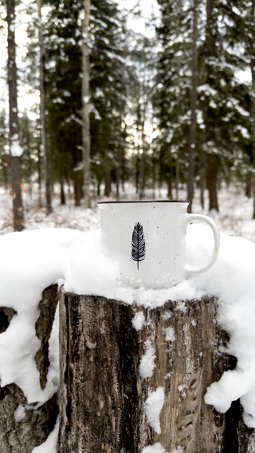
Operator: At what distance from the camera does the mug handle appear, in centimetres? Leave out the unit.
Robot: 27.9
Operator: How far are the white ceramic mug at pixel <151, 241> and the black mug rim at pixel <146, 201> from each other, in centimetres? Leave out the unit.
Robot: 3.8
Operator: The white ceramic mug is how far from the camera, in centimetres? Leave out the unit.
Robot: 26.8
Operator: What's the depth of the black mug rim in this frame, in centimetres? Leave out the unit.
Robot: 26.7
